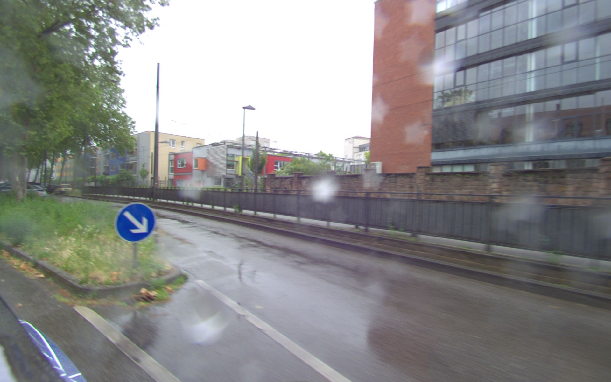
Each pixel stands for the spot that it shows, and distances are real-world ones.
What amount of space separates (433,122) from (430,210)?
1939cm

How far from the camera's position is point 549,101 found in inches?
827

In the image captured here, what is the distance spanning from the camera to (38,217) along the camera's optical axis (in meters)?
7.42

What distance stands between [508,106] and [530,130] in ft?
14.0

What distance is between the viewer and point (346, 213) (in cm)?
845

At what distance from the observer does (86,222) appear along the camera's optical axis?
24.6 ft

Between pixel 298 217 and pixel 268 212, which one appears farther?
pixel 268 212

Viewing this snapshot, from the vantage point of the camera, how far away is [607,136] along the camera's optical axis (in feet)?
55.0

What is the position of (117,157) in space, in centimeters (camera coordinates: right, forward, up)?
(-4209, 7295, 736)

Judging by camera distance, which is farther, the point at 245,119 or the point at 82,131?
the point at 82,131

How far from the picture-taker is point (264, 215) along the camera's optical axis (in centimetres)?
1118

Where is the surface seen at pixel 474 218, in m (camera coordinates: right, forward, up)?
(3.18, 5.80, -0.51)

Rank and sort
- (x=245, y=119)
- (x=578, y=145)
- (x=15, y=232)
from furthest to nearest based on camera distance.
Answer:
(x=578, y=145)
(x=245, y=119)
(x=15, y=232)

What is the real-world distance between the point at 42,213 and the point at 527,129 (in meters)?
23.8

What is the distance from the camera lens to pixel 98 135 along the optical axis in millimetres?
46620

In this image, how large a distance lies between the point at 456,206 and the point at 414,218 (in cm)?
94

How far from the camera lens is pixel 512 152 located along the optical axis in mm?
19953

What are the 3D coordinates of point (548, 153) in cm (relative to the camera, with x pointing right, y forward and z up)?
(1444, 1849, 204)

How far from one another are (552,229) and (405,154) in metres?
21.5

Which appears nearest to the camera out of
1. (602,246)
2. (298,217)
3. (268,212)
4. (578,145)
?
(602,246)

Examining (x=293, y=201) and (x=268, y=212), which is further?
(x=268, y=212)

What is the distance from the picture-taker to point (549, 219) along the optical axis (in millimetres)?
4872

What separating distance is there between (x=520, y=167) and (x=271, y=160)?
41360mm
